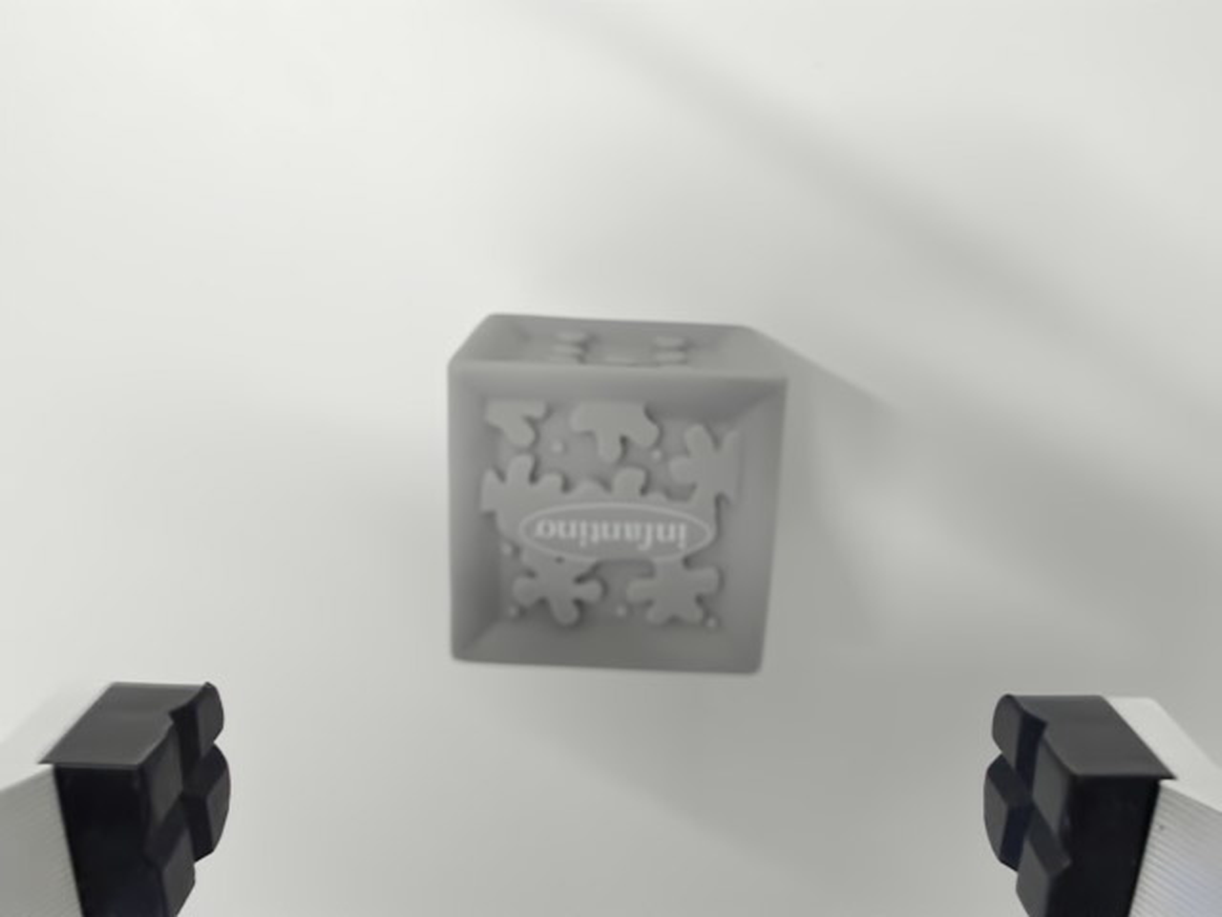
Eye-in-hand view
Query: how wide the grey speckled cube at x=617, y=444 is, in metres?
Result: approx. 0.054 metres
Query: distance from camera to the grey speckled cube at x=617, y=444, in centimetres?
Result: approx. 15.8 centimetres
